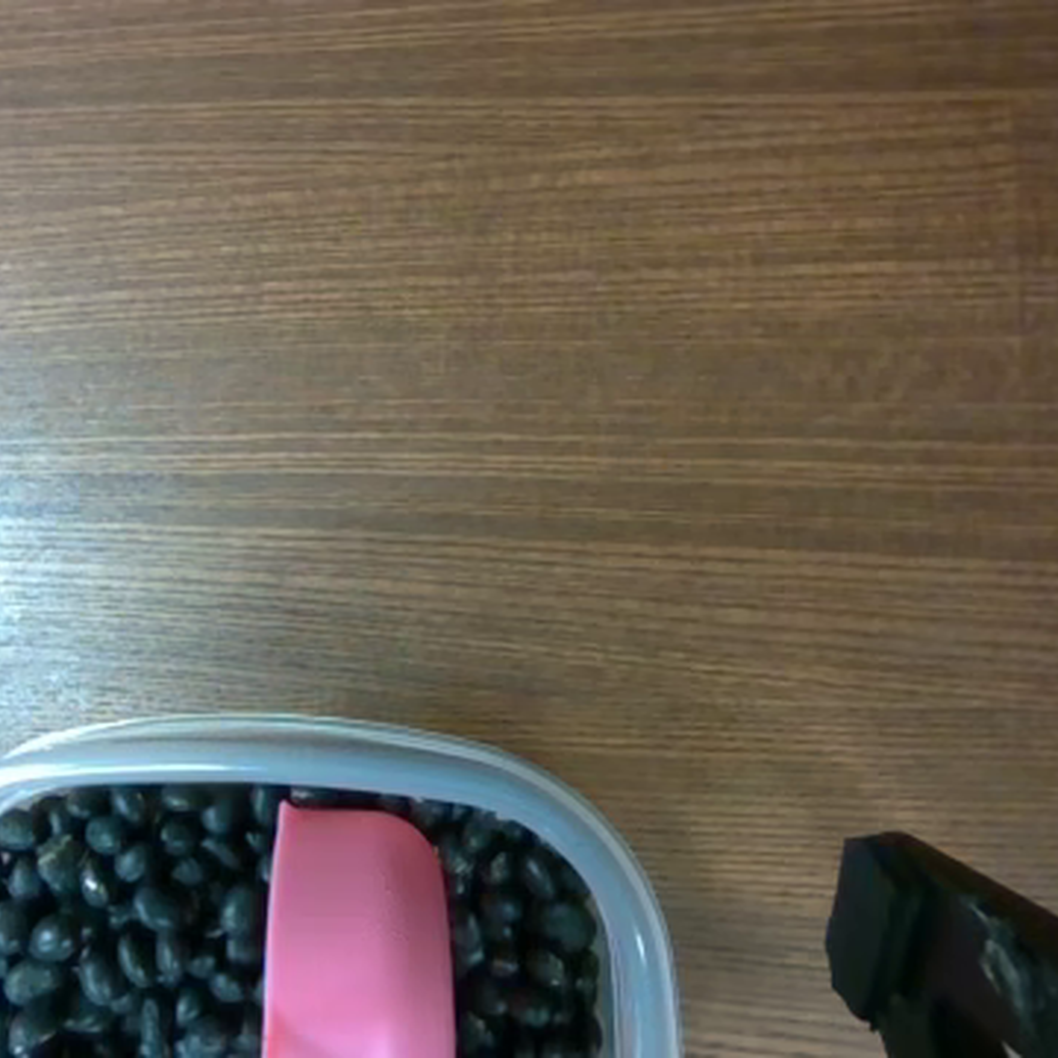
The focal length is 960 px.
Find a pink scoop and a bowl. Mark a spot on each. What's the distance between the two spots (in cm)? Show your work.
Pink scoop: at (360, 974), depth ≈ 17.8 cm
Bowl: at (301, 750), depth ≈ 18.8 cm
Offset in the image plane ≈ 4.1 cm
Depth offset = 18.8 - 17.8 = 1.0 cm
Distance = sqrt(offset in the image plane^2 + depth offset^2) = sqrt(4.1^2 + 1.0^2) = 4.2 cm
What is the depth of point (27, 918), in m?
0.200
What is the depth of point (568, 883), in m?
0.205
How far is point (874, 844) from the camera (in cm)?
9.3
